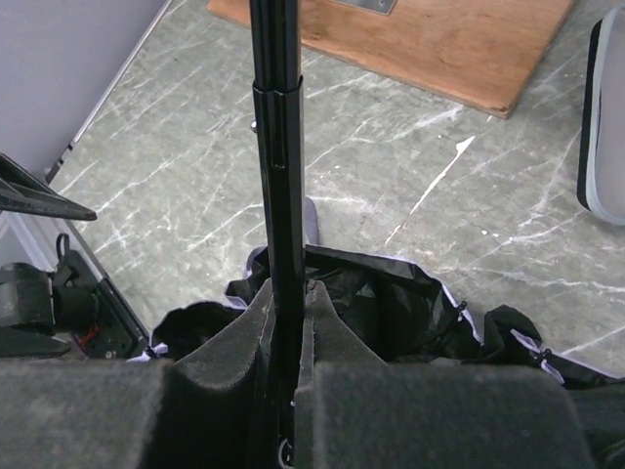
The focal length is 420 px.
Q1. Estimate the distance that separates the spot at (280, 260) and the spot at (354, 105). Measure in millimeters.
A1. 428 millimetres

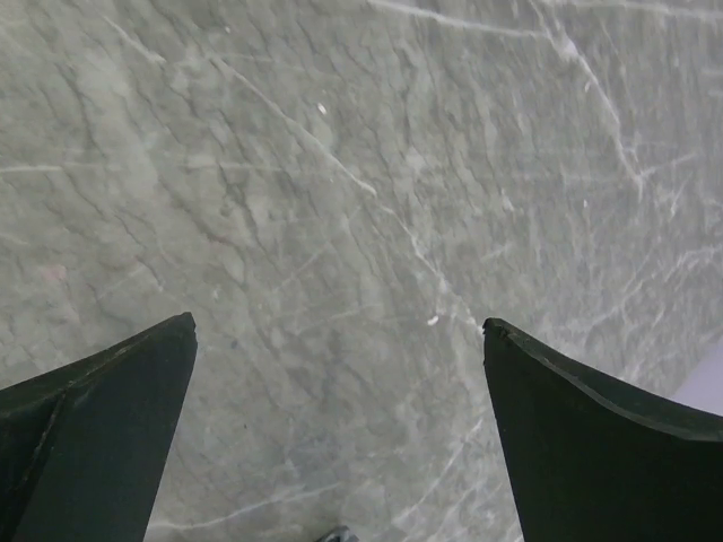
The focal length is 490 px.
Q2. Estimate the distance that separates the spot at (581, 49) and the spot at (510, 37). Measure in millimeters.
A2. 70 millimetres

